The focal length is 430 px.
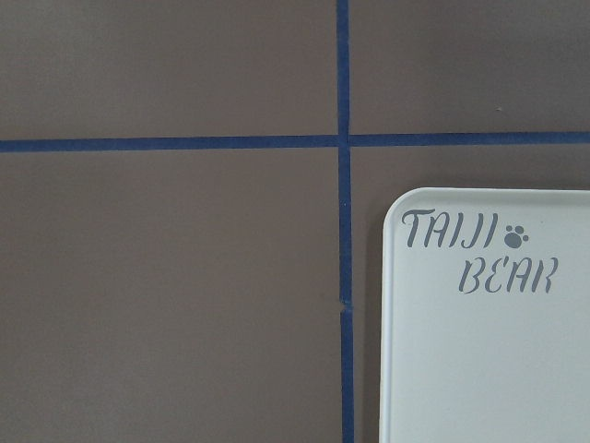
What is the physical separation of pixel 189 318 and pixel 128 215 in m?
0.10

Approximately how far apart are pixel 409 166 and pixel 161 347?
0.833ft

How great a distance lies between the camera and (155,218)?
35.5 centimetres

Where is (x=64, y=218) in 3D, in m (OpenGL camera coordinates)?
(-0.191, 0.005, -0.355)

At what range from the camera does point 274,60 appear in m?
0.35

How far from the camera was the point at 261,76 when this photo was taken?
0.35 m

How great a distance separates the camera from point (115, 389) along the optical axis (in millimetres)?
358

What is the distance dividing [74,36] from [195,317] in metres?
0.25

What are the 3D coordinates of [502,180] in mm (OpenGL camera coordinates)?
(170, 36, -352)

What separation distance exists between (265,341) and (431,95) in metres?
0.24

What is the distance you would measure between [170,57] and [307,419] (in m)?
0.32

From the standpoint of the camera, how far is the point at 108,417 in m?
0.36

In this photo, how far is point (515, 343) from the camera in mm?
353

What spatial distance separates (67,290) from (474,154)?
354 mm

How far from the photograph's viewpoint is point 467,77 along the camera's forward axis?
0.35m

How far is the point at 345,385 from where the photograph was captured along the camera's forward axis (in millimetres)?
356

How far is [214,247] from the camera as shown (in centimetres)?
35.5

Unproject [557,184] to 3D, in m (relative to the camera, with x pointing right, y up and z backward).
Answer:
(0.215, 0.033, -0.352)
